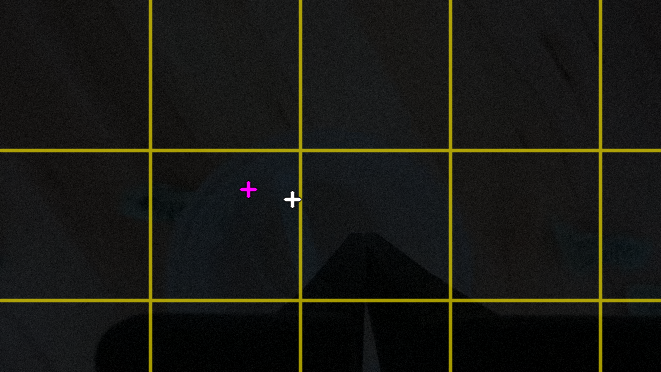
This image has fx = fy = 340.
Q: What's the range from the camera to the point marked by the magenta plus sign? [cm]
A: 16.4 cm
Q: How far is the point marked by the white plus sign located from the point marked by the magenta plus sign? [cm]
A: 2.2 cm
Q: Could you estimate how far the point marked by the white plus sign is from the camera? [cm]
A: 16.5 cm
